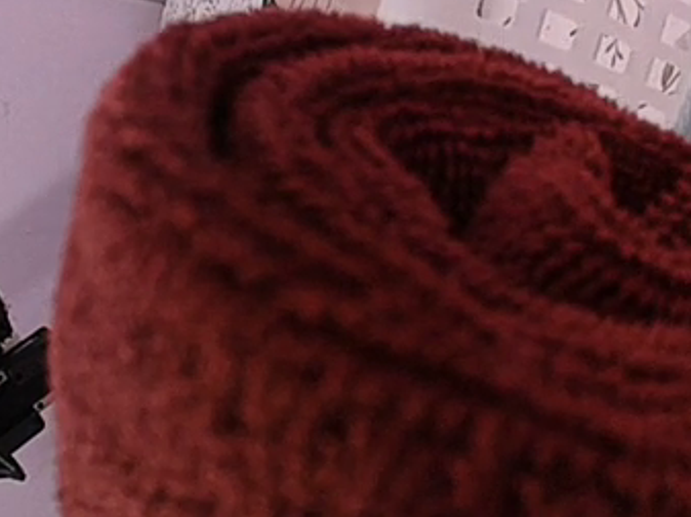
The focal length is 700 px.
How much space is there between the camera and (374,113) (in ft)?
0.167

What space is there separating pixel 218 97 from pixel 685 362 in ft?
0.121

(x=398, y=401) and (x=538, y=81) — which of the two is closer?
(x=398, y=401)

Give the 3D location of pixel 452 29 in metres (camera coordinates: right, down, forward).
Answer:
(0.020, -0.043, 0.127)

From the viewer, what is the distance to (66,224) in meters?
0.879

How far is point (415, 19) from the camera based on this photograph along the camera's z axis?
12.7cm

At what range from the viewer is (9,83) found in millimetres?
815

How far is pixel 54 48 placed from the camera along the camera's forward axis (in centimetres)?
83.6

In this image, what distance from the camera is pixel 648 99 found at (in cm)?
14.0

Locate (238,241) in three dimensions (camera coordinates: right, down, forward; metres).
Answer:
(-0.006, -0.001, 0.040)

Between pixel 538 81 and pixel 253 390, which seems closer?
pixel 253 390

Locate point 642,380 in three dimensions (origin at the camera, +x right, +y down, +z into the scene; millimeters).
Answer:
(20, 8, 43)

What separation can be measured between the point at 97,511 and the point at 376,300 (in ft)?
0.086

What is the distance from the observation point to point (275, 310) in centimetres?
3.9

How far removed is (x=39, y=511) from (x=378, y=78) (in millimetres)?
1036

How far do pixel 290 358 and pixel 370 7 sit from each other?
331 millimetres

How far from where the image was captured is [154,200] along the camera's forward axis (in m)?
0.041

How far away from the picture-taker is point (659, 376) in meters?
0.043

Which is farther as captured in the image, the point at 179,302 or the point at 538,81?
the point at 538,81

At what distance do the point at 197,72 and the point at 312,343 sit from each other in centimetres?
2.1
